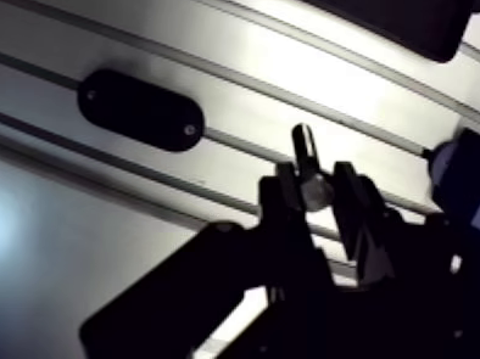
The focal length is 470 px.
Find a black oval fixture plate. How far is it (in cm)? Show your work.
Pixel: (139, 110)
Opposite edges: (79, 89), (203, 133)
Apparent size = √((203 − 79)² + (133 − 89)²) = 132 px
True size ≈ 10.4 cm
Distance from the camera = focal length × true size / apparent size = 470 × 10.4 / 132 = 37.0 cm
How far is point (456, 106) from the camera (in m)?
0.387
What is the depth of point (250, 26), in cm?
35.3
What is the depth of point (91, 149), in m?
0.377
